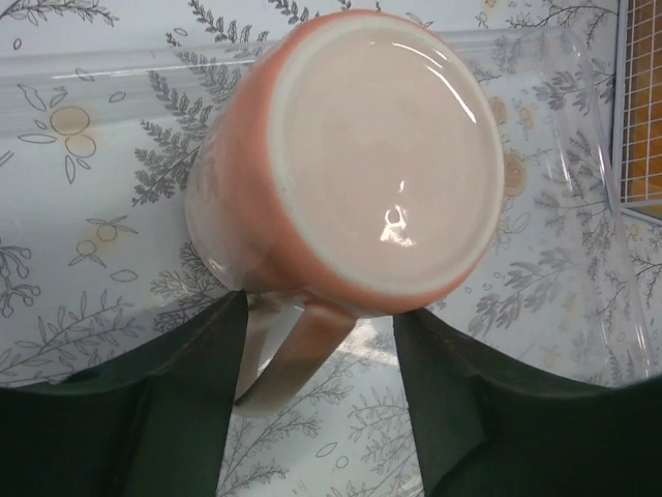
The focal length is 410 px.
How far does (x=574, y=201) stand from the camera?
277 mm

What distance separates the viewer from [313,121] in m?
0.092

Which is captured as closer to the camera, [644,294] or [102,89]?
[102,89]

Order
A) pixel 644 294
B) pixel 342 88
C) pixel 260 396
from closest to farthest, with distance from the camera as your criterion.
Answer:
1. pixel 342 88
2. pixel 260 396
3. pixel 644 294

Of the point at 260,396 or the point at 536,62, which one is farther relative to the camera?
the point at 536,62

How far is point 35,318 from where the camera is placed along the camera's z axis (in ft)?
0.470

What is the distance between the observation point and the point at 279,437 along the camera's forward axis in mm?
182

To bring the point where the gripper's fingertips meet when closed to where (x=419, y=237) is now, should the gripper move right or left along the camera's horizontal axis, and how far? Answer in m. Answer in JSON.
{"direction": "right", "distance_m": 0.026}

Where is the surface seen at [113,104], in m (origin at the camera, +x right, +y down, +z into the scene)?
(-0.081, -0.057, 0.156)

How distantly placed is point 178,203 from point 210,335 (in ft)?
0.269

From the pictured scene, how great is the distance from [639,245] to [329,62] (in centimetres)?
32.8

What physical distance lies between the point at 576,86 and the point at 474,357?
0.279 meters

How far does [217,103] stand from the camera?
17.3 centimetres

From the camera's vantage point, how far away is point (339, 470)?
0.194m

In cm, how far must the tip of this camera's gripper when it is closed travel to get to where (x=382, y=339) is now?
7.0

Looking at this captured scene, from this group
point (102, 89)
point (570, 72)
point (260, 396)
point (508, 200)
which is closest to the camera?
point (260, 396)

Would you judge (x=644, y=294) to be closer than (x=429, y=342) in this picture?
No

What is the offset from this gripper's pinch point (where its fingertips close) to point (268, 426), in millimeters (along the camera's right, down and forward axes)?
(-23, 59, 30)

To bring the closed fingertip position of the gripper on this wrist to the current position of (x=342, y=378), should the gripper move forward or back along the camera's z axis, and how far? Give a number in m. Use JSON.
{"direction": "forward", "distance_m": 0.047}

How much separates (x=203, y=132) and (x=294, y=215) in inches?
4.00

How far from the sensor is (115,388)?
0.060 m

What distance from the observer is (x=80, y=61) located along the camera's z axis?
0.151 meters

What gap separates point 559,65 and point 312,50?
0.255 metres

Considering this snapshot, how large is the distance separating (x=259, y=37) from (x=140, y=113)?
0.211 ft

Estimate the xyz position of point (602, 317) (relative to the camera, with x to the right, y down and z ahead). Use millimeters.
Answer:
(201, 47, 288)

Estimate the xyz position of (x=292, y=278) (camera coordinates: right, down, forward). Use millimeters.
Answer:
(-7, 6, 97)

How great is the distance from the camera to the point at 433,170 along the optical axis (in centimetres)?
10.5
